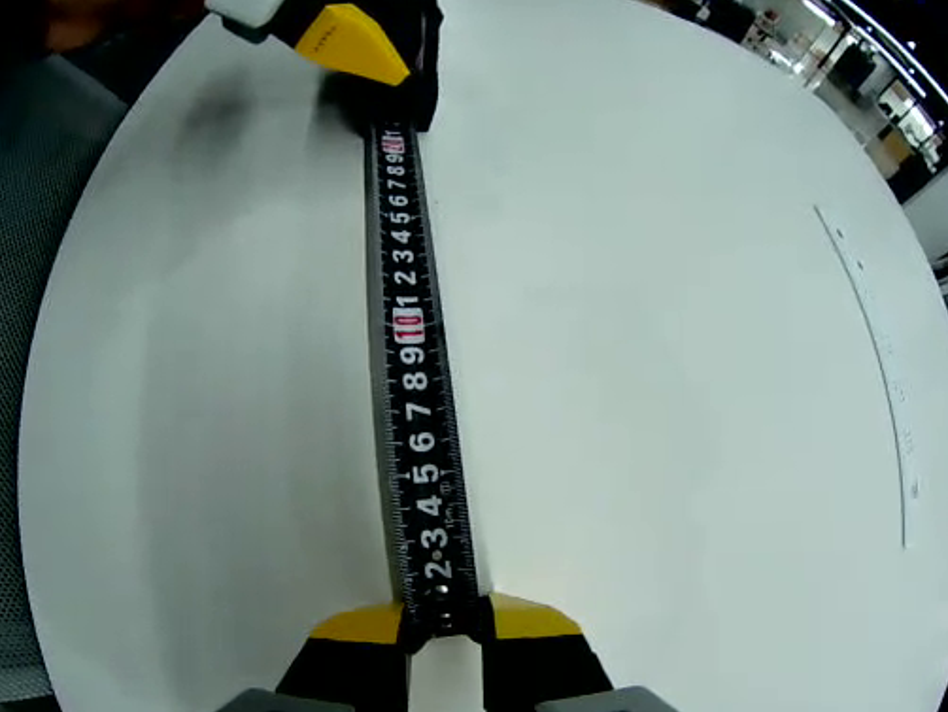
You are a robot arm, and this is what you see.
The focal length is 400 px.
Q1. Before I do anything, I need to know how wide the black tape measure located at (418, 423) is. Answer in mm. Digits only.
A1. 22

